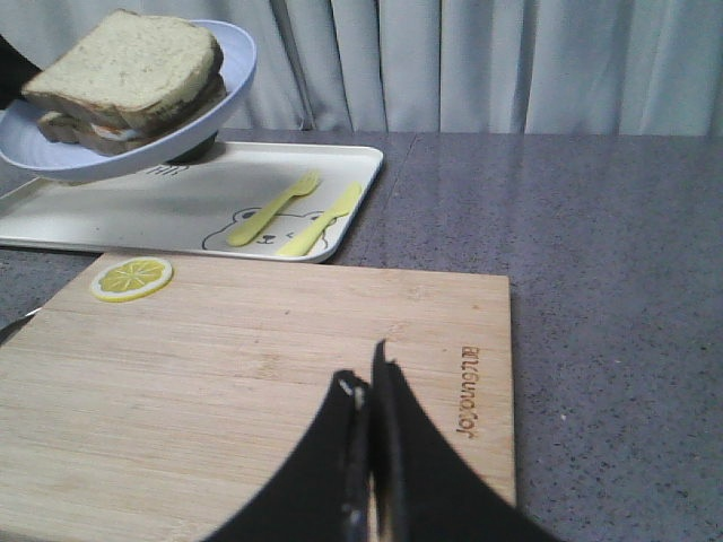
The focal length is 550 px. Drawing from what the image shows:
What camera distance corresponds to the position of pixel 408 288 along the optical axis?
0.399m

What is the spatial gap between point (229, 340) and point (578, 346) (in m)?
0.226

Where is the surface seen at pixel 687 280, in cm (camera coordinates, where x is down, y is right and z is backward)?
(1.7, 24.6, -42.0)

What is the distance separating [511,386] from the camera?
311 mm

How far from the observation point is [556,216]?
1.713 ft

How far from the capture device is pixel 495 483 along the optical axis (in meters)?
0.259

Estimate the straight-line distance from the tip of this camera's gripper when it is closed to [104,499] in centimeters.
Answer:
20.8

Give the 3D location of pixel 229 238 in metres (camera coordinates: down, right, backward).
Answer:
(-0.017, -0.115, -0.499)

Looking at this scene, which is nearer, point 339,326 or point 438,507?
point 438,507

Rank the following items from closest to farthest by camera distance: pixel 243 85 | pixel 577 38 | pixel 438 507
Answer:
pixel 438 507, pixel 243 85, pixel 577 38

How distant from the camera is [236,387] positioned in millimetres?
322

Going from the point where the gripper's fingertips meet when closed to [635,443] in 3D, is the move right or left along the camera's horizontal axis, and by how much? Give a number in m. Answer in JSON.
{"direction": "right", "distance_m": 0.142}

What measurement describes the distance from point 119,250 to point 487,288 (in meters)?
0.309

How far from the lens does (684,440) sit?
11.56 inches

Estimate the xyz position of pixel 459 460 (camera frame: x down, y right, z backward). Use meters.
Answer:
(0.029, 0.014, -0.079)

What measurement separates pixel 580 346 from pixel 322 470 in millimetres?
323

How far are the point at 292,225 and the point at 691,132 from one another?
501mm

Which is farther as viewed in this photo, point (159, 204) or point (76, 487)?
point (159, 204)

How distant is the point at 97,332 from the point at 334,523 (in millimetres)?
355

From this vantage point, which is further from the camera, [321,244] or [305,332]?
[321,244]

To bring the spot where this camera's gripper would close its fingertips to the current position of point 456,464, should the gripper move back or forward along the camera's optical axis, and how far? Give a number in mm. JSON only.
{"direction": "back", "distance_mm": 39}

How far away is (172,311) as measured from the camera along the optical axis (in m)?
0.392

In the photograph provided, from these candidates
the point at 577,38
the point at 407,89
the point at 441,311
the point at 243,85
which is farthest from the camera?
the point at 407,89

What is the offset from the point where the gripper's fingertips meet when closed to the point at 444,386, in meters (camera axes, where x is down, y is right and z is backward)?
(0.040, 0.046, -0.197)

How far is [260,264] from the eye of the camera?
0.438m

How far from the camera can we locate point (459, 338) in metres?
0.348

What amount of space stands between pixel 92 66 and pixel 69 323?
212mm
